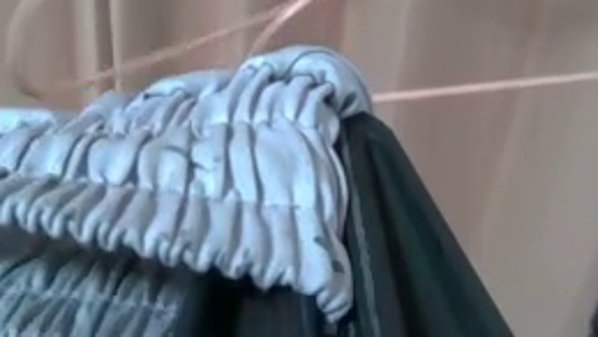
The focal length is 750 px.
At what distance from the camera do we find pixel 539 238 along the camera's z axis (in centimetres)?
79.4

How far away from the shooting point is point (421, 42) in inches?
28.78

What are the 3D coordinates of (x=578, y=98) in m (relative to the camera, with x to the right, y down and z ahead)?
(0.255, -0.065, 0.703)

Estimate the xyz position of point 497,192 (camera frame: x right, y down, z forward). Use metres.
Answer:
(0.203, 0.025, 0.786)

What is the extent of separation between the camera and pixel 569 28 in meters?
0.674

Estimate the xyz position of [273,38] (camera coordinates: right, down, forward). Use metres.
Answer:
(-0.027, -0.137, 0.793)

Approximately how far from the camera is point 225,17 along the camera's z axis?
2.610ft

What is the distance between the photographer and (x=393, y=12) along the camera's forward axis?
28.52 inches

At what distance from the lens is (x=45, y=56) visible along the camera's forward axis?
914 millimetres

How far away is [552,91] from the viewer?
0.709m

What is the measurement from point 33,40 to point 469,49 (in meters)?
0.523

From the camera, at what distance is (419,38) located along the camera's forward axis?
72.9cm

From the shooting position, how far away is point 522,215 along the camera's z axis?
78.6 centimetres
